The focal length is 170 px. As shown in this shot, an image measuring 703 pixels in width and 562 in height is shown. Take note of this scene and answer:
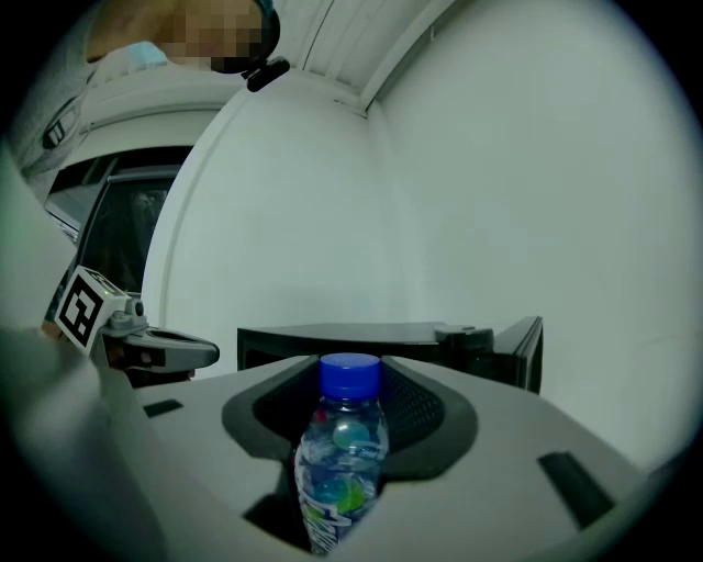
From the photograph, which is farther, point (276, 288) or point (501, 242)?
point (276, 288)

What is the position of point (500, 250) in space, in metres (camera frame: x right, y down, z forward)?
(0.461, -0.086, 0.406)

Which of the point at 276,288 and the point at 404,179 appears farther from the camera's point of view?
the point at 404,179

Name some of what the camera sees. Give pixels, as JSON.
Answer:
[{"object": "drink bottle", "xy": [342, 462]}]

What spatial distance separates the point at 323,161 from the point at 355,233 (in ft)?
1.477

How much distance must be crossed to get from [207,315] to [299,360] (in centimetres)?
58.9

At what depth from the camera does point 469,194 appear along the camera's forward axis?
489 millimetres

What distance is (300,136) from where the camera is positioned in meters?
0.758

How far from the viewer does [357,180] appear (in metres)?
0.855

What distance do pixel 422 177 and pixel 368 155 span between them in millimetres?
491

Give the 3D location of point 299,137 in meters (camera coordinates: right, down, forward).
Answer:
(-0.294, -0.803, 0.753)

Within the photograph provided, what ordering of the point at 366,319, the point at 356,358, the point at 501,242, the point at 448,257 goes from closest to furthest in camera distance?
the point at 356,358
the point at 501,242
the point at 448,257
the point at 366,319

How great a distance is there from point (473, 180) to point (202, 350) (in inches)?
32.22

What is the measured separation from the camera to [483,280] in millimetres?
451

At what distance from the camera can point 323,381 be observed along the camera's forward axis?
90 mm

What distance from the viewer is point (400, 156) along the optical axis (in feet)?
2.623

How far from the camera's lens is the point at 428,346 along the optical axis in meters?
0.134

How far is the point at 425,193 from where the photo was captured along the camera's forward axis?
66.2cm
